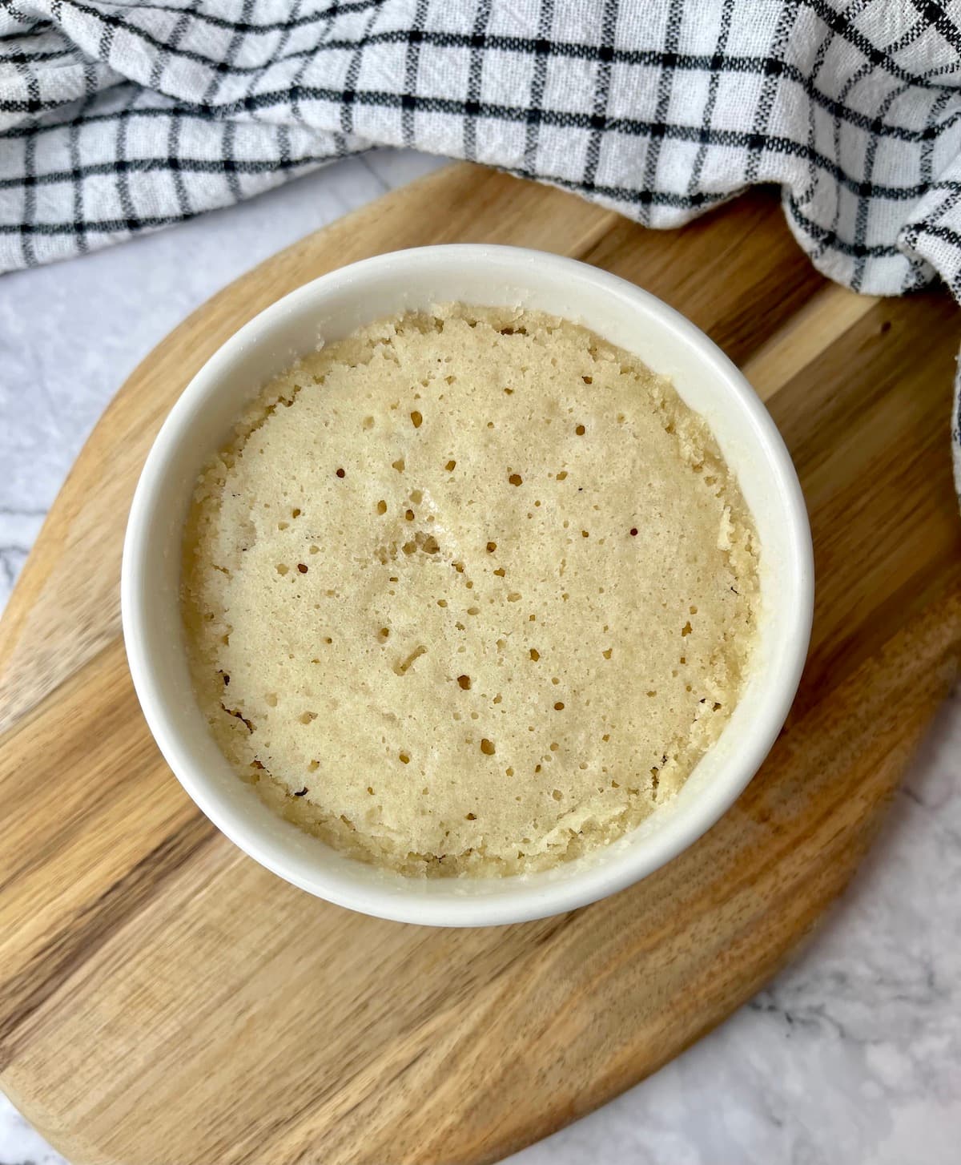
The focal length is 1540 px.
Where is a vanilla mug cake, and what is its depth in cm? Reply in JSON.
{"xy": [471, 592], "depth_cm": 22.5}
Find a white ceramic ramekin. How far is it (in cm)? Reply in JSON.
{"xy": [335, 320], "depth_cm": 22.9}
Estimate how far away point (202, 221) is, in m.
0.267
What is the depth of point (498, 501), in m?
0.224
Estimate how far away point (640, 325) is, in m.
0.226
